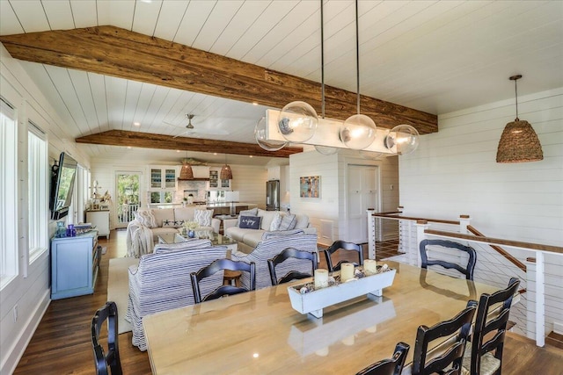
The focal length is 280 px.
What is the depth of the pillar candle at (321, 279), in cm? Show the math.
Edges: (321, 268), (321, 288)
Real span ≈ 11.9 cm
Apparent span = 288 - 268 = 20 px
Depth = focal length × real span / apparent span = 280 × 11.9 / 20 = 166.6 cm
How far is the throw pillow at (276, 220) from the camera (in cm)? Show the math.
Edges: (279, 213), (272, 231)
Real span ≈ 38.6 cm
Apparent span = √((279 - 272)² + (231 - 213)²) = 19 px
Depth = focal length × real span / apparent span = 280 × 38.6 / 19 = 568.8 cm
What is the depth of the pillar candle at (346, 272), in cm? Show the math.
Edges: (346, 262), (346, 281)
Real span ≈ 12.7 cm
Apparent span = 281 - 262 = 19 px
Depth = focal length × real span / apparent span = 280 × 12.7 / 19 = 187.2 cm
